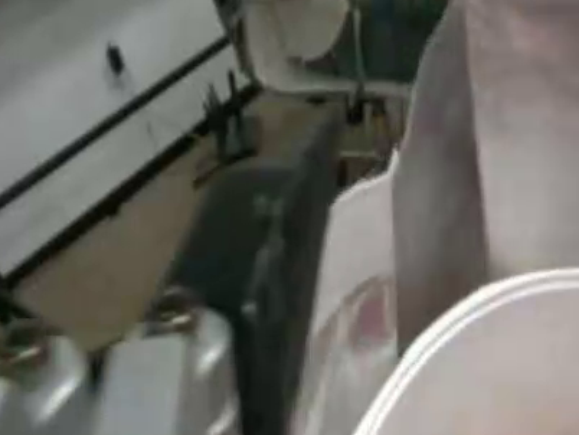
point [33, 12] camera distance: 2.743 m.
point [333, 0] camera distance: 1.825 m.
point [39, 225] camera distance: 2.854 m.
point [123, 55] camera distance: 2.986 m.
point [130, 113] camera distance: 2.895 m.
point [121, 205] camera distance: 3.071 m.
